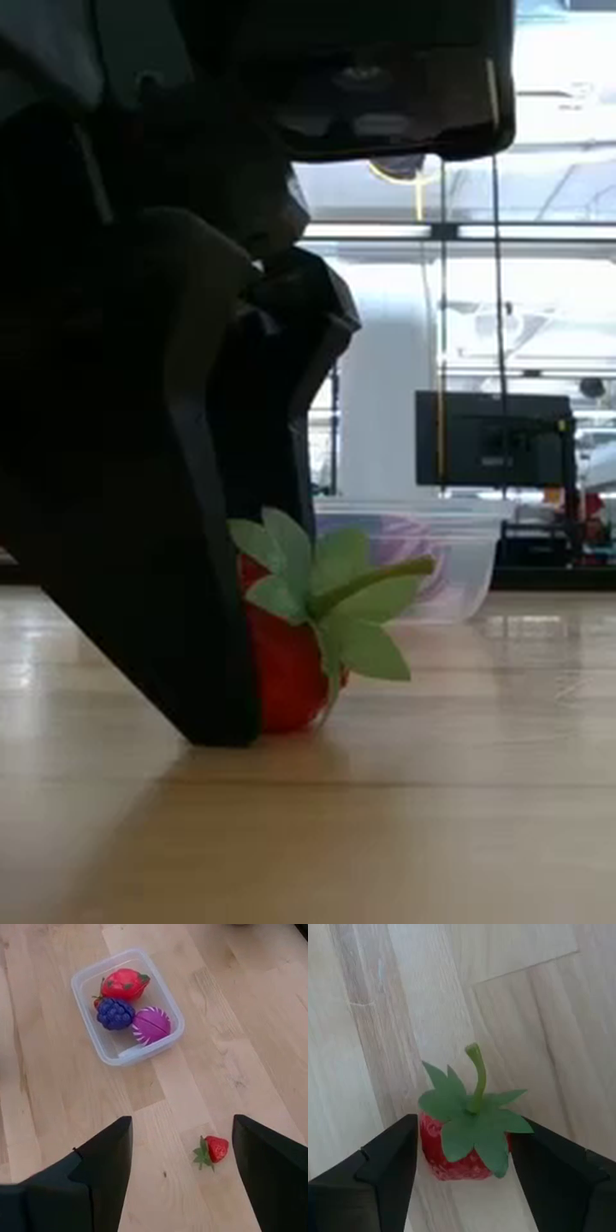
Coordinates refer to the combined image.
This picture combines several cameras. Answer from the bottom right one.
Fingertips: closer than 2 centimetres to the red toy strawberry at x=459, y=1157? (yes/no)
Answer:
No
